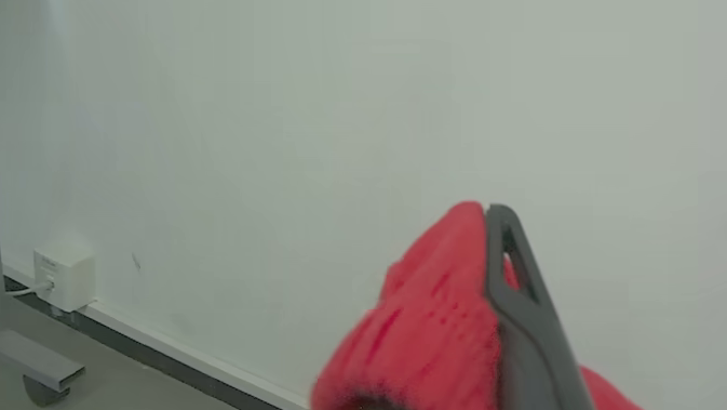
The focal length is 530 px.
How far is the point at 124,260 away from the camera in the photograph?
3.117 ft

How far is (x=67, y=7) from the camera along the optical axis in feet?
2.822

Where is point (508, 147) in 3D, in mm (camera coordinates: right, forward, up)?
(153, 551, 62)

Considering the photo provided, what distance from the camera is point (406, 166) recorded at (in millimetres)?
625

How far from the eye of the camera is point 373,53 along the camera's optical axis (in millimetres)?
610

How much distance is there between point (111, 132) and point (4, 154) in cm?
29.1

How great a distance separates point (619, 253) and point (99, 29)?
30.43 inches

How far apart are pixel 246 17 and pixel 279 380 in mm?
513

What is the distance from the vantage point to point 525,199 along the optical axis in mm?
555

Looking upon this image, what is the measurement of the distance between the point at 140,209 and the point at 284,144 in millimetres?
306

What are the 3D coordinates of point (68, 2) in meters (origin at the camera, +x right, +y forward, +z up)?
(-0.422, 0.857, 0.295)

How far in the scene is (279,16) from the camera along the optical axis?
26.18 inches

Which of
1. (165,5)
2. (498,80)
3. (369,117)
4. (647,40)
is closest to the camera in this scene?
(647,40)

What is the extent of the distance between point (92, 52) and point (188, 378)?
52.0 centimetres

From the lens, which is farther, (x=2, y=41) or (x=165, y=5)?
(x=2, y=41)

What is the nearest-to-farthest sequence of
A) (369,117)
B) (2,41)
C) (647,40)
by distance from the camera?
(647,40) → (369,117) → (2,41)

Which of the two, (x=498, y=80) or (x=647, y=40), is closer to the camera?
(x=647, y=40)

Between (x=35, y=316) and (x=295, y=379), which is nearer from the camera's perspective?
(x=295, y=379)

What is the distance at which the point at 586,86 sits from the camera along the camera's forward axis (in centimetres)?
48.9

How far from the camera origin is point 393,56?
597 millimetres

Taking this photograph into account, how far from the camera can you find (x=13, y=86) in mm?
981

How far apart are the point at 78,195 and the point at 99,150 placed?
105 mm

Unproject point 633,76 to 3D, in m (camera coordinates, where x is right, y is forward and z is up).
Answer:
(0.255, 0.462, 0.124)
